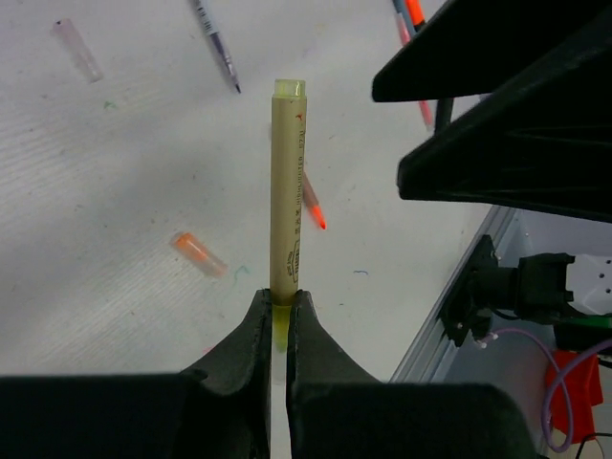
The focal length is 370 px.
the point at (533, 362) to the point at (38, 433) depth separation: 75.4 cm
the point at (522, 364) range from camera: 73.5 cm
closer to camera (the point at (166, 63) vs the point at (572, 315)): the point at (166, 63)
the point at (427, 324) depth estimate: 49.1 cm
